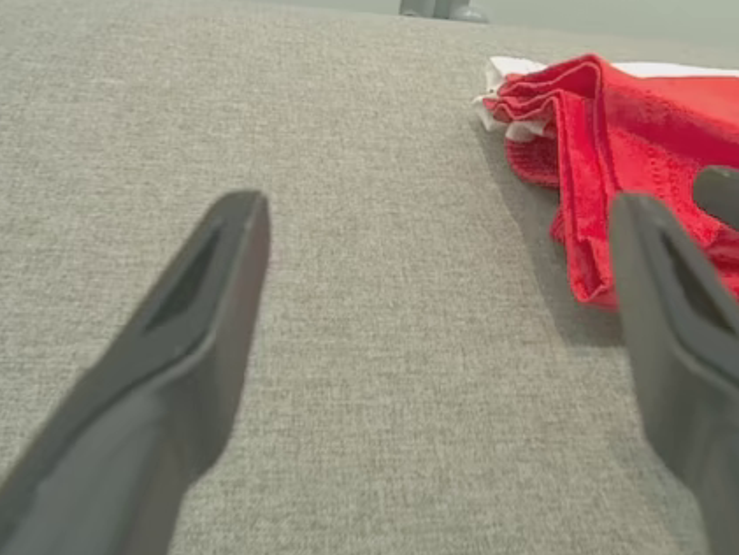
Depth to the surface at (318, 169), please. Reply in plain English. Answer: It's about 315 mm away.
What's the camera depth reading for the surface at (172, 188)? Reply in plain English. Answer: Depth: 294 mm.
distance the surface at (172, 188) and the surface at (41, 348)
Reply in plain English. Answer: Around 77 mm, point to point.
